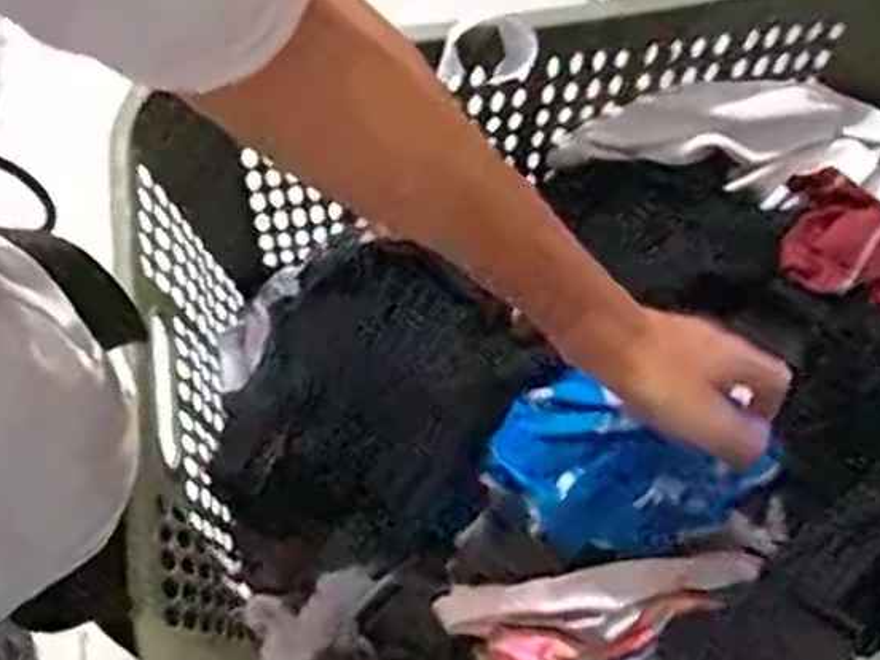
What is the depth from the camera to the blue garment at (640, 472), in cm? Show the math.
Edges: (492, 434), (726, 524)
Actual size across the view ≈ 14.6 cm
Size in pixels = √((726 - 492)² + (524 - 434)²) = 251 px
Focal length ≈ 1080 px
Depth = focal length · actual size / size in pixels = 1080 · 14.6 / 251 = 62.8 cm
